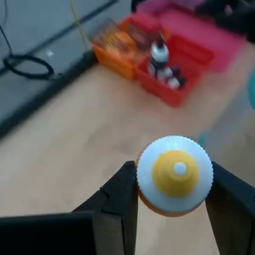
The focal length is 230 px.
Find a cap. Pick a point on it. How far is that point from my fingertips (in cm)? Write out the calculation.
Where the fingertips would meet: pixel (171, 170), depth ≈ 11.0 cm
Cap: pixel (169, 210), depth ≈ 7.9 cm
Forward = object depth − fingertip depth = 7.9 − 11.0 = -3.1 cm
Right of the fingertips ≈ -0.4 cm
Down from the fingertips ≈ 0.8 cm
Straight-line distance = √(forward² + right² + down²) = √((-3.1)² + (-0.4)² + 0.8²) = 3.2 cm
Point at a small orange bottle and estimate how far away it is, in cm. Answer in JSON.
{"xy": [174, 173], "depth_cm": 7.5}
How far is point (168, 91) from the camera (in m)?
0.431
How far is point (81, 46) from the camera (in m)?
1.797
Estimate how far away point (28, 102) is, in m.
0.412
